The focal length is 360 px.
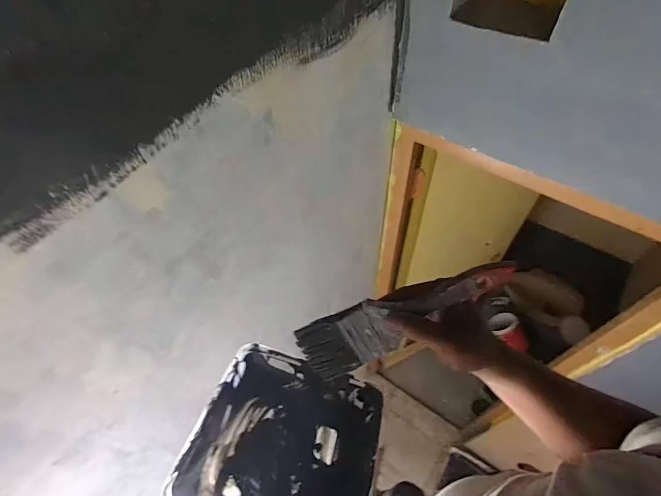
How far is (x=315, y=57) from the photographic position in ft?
1.64

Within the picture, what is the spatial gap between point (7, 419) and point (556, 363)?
1235 millimetres

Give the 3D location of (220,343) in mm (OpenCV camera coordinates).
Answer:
(-197, 169, 641)

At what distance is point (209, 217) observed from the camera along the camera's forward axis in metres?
0.47

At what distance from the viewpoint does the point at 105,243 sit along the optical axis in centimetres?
37.1

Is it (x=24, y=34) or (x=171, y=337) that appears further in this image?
(x=171, y=337)

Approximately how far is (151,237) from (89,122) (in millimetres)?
140

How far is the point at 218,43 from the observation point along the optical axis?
377mm

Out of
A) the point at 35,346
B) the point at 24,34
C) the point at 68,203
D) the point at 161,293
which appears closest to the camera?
the point at 24,34

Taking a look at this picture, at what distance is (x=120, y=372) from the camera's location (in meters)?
0.49

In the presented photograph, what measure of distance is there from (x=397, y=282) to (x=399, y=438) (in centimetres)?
129.8

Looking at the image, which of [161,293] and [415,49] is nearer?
[161,293]

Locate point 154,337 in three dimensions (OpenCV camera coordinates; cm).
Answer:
(-24.3, 12.3, 49.8)

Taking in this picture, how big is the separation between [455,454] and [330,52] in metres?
2.18

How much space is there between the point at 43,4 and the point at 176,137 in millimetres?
140

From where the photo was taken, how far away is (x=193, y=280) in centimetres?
50.9

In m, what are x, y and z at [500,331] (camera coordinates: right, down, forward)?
(1.026, 0.504, 2.172)

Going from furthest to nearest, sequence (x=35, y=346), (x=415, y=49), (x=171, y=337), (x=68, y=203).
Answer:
(x=415, y=49) → (x=171, y=337) → (x=35, y=346) → (x=68, y=203)

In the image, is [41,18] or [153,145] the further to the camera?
[153,145]

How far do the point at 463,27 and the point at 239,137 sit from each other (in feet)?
1.42

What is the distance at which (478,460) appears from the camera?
195.3 cm

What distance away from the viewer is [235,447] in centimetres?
44.8

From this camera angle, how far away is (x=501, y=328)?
7.106ft
